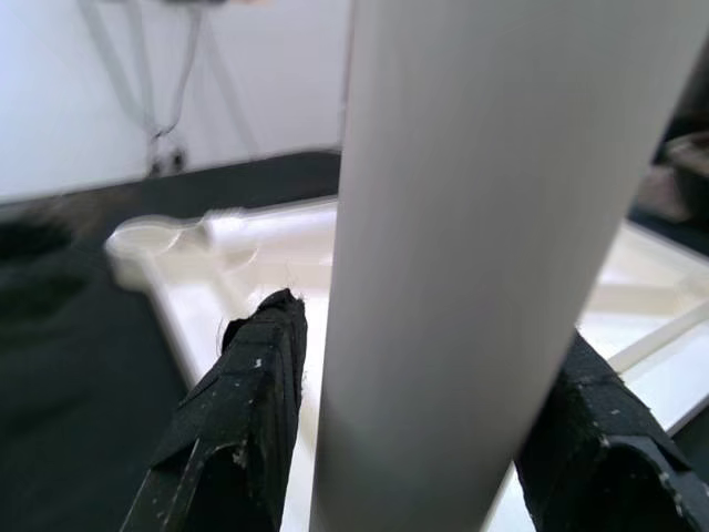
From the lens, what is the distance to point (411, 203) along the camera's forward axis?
0.055 metres

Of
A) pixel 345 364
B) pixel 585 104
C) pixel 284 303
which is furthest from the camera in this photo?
pixel 284 303

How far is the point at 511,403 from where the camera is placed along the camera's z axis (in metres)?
0.063

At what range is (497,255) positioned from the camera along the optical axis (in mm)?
54

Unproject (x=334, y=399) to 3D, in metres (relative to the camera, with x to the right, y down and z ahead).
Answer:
(-0.003, 0.022, 0.072)

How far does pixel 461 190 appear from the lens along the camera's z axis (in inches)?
2.06

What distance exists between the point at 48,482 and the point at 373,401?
25.8 cm

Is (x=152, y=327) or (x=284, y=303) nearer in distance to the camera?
(x=284, y=303)

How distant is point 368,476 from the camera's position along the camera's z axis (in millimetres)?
72

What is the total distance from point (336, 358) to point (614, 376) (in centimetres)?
4.2

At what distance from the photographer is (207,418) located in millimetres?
63

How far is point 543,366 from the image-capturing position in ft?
0.203

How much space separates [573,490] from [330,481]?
39mm

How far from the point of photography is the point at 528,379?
62 mm

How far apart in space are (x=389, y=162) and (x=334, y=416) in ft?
0.136

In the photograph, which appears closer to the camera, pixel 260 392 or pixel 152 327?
pixel 260 392

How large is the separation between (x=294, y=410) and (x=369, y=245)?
39 mm

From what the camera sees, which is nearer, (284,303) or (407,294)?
(407,294)

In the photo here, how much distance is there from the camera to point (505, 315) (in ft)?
0.186

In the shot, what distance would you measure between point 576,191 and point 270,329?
0.178 ft

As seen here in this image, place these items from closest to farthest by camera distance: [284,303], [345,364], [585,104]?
[585,104], [345,364], [284,303]

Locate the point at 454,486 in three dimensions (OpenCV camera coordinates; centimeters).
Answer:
(1.5, 3.4, 6.9)

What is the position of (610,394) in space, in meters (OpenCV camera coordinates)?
(0.037, 0.019, 0.065)
